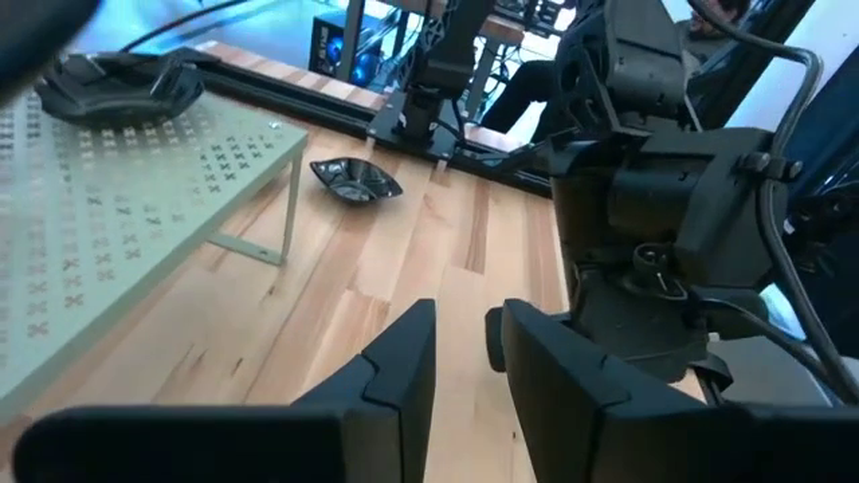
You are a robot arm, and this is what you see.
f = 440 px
Input: Say whether the arm needs to shift left or right to align with the glossy black plate seen at x=356, y=180. Answer in a sentence.
Output: The lateral correction needed for the glossy black plate seen at x=356, y=180 is to the left.
Input: I need the approach-axis distance from the fingertips to the glossy black plate seen at x=356, y=180. Answer in a sentence.
Output: The approach-axis offset between the TCP and the glossy black plate seen at x=356, y=180 is 41.1 cm.
